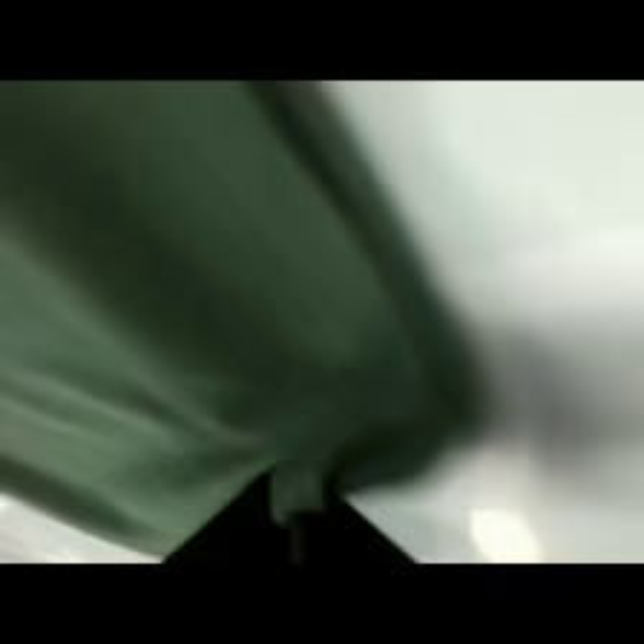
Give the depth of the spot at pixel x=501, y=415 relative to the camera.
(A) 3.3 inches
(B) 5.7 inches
(B) 5.7 inches

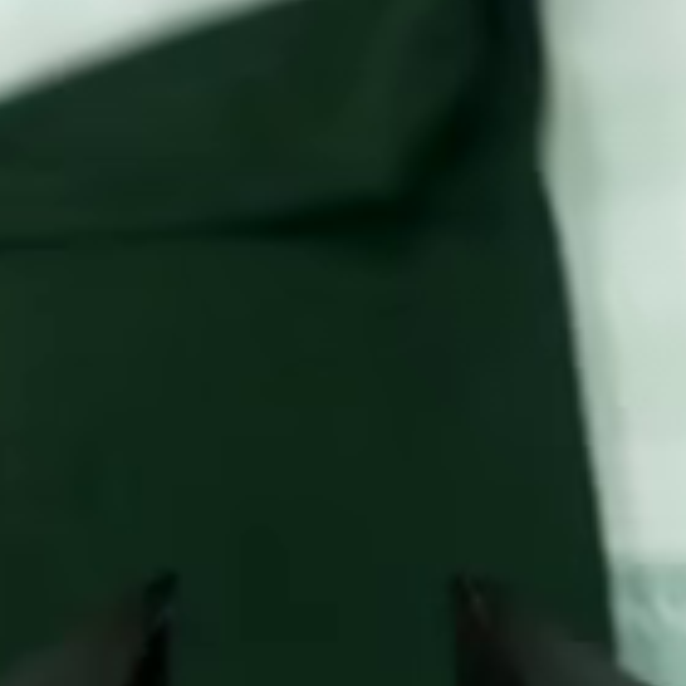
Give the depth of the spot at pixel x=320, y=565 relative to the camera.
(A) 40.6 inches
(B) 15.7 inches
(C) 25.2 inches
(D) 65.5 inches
(B) 15.7 inches

